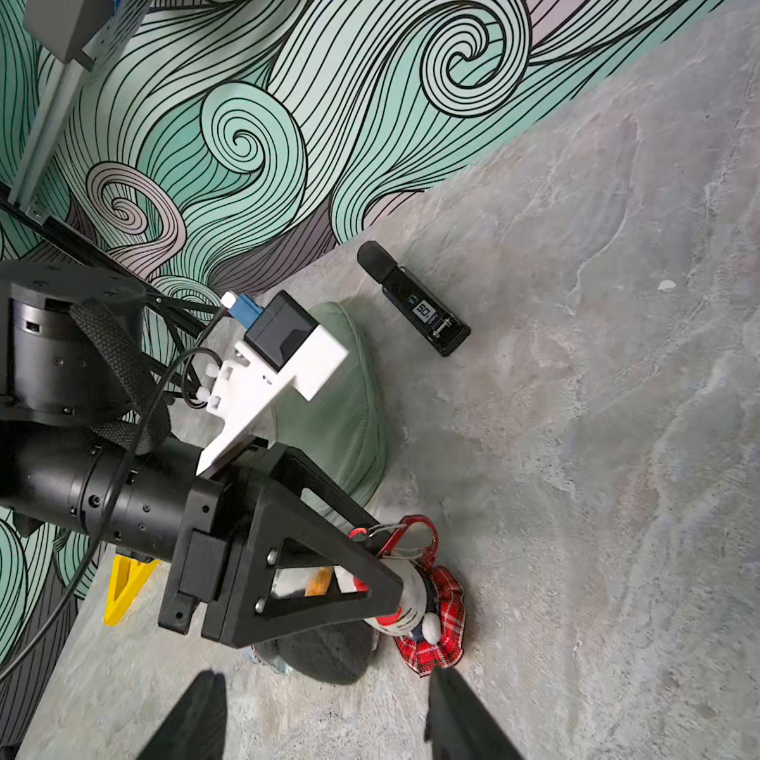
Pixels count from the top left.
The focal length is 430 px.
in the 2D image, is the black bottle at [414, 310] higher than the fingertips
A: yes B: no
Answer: A
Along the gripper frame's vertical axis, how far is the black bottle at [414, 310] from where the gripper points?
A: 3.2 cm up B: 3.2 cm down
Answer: B
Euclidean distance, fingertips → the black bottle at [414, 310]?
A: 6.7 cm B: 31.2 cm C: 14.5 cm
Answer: B
